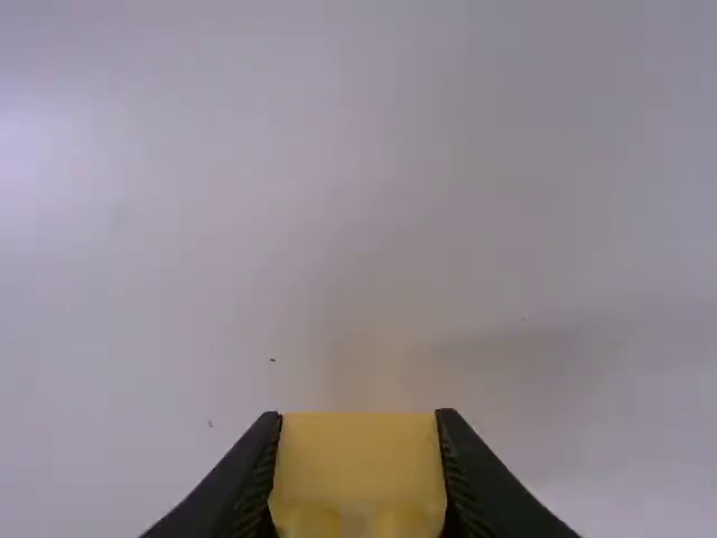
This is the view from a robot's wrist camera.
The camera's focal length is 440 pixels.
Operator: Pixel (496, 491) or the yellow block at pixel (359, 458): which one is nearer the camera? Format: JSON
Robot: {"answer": "pixel (496, 491)"}
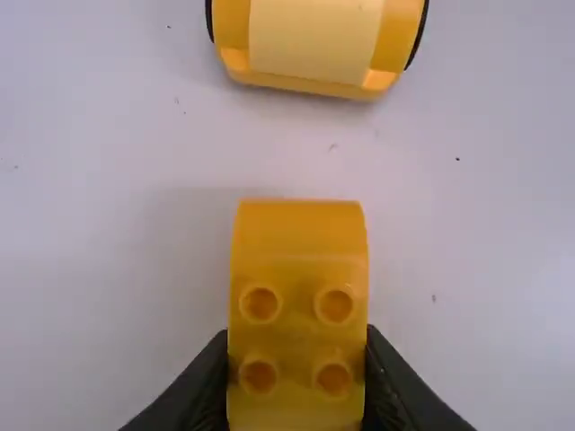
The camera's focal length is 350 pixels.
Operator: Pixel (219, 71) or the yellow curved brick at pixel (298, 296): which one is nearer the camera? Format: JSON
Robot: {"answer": "yellow curved brick at pixel (298, 296)"}
